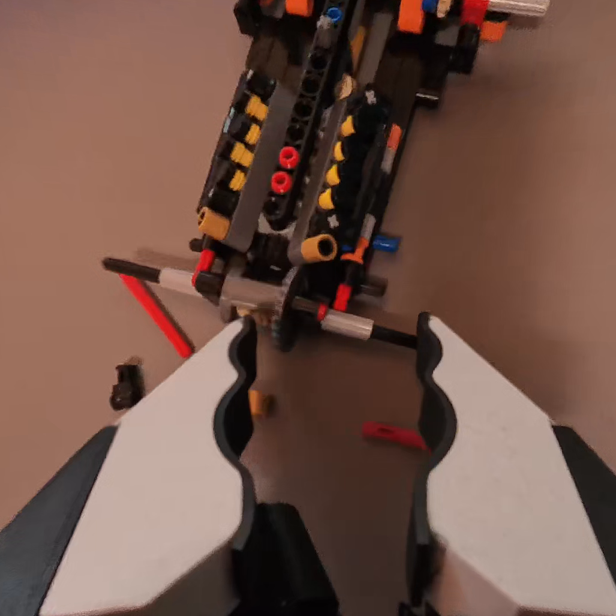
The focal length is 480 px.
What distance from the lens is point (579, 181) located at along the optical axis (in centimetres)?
16.7

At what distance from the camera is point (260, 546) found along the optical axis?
0.146 metres

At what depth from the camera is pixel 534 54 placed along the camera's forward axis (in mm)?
183

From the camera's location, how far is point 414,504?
71 millimetres

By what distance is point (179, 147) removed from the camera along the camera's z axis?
0.204 metres

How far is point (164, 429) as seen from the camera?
9.0 centimetres

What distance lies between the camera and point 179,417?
3.68 inches

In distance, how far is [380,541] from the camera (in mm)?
146

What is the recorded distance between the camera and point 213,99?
0.206 m
